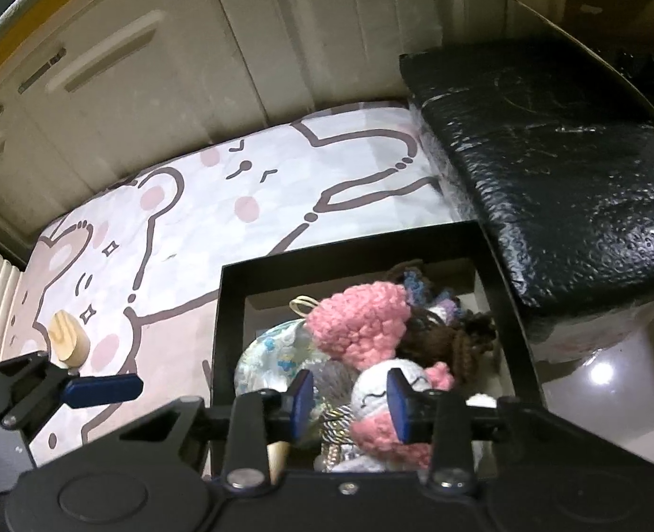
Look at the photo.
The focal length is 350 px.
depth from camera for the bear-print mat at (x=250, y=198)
Depth: 0.402 metres.
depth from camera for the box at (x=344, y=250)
Depth: 0.259 metres.
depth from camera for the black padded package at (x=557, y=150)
Depth: 0.238 metres.
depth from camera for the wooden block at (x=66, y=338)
Depth: 0.333 metres.
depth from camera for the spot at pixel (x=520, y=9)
Depth: 0.322 metres.
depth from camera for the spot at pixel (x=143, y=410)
Depth: 0.282 metres.
